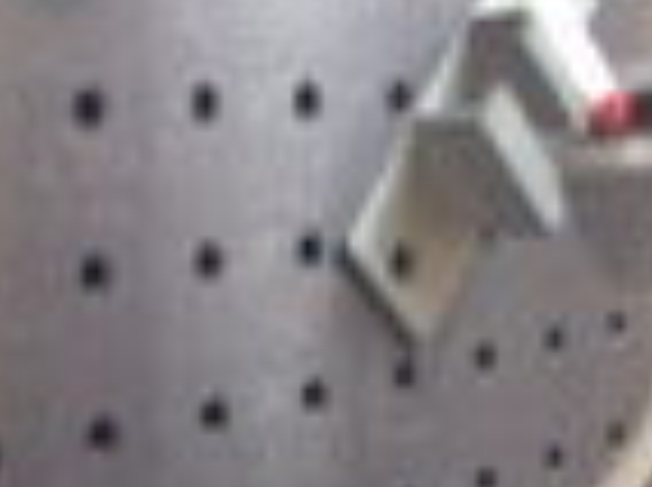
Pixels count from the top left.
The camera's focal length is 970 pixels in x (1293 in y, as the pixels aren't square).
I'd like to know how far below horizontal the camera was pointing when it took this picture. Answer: 59°
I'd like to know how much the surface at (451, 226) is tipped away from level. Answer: 1°
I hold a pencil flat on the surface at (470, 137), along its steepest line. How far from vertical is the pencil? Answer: 2°
